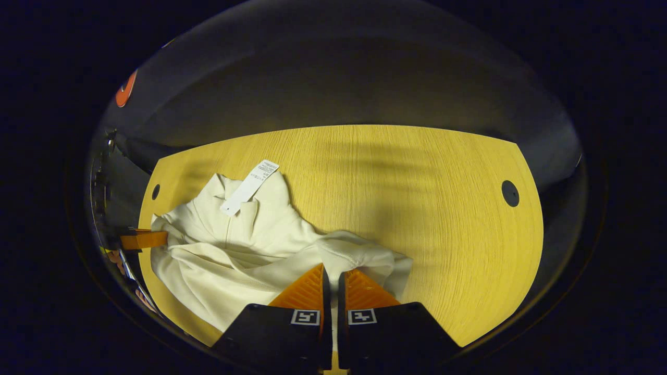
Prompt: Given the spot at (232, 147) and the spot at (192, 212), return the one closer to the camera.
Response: the spot at (192, 212)

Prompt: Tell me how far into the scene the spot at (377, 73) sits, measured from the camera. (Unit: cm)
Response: 16.6 centimeters

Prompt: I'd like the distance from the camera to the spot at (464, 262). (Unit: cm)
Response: 15.8 centimeters

